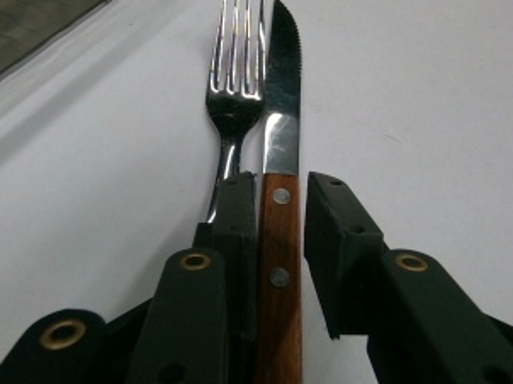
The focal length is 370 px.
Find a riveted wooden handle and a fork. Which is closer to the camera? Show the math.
Riveted wooden handle: at (279, 342), depth ≈ 8.4 cm
Fork: at (236, 82), depth ≈ 15.6 cm
Depths: 8.4 < 15.6
Answer: riveted wooden handle
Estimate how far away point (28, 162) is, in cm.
13.4
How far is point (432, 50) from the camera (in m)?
0.180
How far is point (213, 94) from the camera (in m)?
0.152
